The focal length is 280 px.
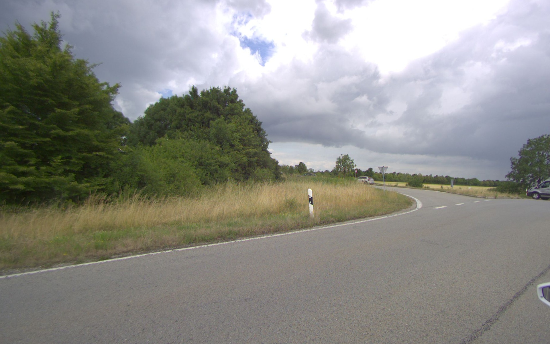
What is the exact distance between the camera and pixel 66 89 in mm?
10229

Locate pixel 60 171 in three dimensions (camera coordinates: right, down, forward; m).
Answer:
(-8.21, -0.10, 10.69)

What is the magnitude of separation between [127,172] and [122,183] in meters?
0.50

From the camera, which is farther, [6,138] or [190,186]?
[190,186]

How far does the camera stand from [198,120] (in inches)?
1069

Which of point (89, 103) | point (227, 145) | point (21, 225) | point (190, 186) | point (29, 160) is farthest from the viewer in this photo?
point (227, 145)

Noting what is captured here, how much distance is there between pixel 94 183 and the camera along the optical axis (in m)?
10.8

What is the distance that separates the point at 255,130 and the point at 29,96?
70.6 ft

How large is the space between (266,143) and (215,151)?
1256 centimetres

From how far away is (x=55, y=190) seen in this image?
9.70 m

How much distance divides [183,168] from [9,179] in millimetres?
6947

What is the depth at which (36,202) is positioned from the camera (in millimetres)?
9687

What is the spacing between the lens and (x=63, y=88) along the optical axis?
10.2 m

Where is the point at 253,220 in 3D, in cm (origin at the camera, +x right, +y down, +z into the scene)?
(-63, 123, 775)

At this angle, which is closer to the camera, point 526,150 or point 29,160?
point 29,160

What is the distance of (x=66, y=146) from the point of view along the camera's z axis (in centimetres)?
1058

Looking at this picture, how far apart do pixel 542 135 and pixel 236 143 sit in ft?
143

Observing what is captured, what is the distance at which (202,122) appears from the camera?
27.2m

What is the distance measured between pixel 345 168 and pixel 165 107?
154ft

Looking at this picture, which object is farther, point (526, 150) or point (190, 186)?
point (526, 150)

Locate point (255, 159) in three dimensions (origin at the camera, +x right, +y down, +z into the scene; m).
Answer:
(-2.07, -1.36, 26.79)

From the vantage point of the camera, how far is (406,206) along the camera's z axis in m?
13.7

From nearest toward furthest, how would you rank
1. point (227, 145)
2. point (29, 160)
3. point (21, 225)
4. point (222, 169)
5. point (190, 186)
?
point (21, 225)
point (29, 160)
point (190, 186)
point (222, 169)
point (227, 145)
